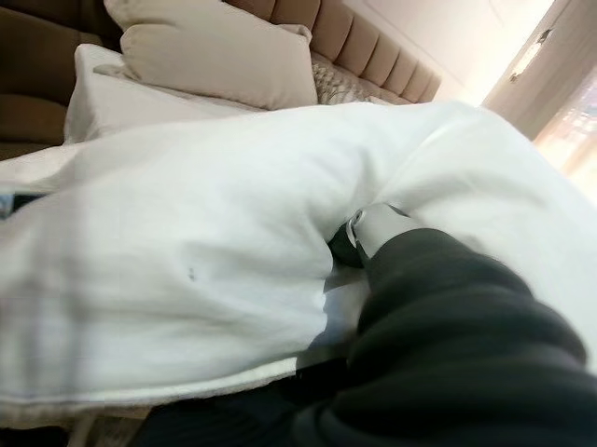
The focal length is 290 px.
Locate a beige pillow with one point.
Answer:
(215, 56)

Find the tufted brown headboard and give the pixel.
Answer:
[373,47]

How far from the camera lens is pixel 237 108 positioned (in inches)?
32.97
